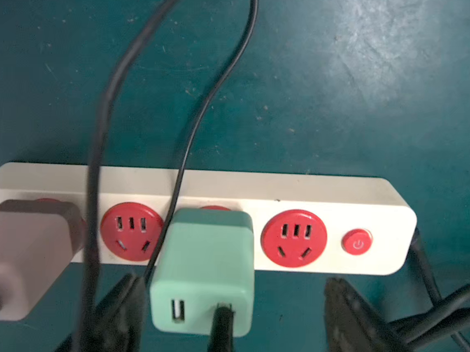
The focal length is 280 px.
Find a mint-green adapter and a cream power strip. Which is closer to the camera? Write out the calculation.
Mint-green adapter: pixel (203, 263), depth: about 10.8 cm
Cream power strip: pixel (316, 195), depth: about 15.2 cm
Compare the depths: 10.8 < 15.2
Closer: mint-green adapter
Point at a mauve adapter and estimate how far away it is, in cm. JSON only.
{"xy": [2, 259], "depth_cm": 10.5}
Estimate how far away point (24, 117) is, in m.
0.16
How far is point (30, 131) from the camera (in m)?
0.16
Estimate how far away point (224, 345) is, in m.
0.09
